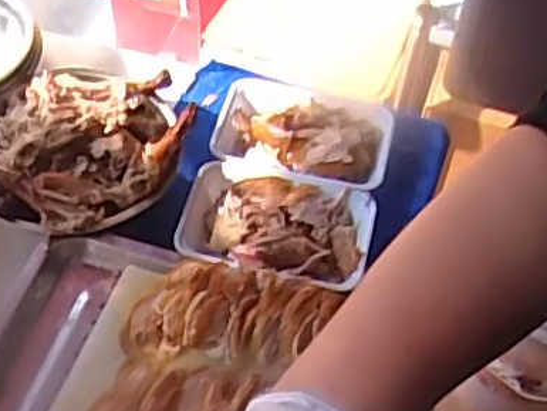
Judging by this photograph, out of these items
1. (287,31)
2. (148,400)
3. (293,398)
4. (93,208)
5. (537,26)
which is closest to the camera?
(293,398)

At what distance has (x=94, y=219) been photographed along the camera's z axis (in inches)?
27.19

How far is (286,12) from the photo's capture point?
1.993m

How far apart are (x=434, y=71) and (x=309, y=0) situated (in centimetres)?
57.9

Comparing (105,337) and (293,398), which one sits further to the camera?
(105,337)

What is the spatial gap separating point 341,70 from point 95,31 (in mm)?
659

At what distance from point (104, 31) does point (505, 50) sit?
1.243 m

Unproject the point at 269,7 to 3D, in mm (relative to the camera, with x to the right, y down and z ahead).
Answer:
(-12, -461, 1958)

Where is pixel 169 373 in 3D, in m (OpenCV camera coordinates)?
(-0.079, 0.128, 0.596)

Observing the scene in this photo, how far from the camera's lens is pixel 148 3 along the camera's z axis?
2.002m

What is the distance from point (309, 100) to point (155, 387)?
1.254 ft

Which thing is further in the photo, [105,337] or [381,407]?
[105,337]

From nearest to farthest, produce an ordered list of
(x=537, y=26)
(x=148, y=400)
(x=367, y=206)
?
(x=148, y=400) → (x=367, y=206) → (x=537, y=26)

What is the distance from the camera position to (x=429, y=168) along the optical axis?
832 millimetres

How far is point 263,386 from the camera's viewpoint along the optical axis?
59.7 cm

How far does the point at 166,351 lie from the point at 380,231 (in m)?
0.248

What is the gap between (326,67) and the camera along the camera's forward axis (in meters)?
2.200

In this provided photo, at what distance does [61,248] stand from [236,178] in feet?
0.602

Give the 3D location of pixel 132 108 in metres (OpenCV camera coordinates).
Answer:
(-0.124, -0.083, 0.711)

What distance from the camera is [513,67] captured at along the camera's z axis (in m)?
1.162

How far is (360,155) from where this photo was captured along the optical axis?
0.792 meters

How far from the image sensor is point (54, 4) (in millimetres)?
2008

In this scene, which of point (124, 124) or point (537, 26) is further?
point (537, 26)
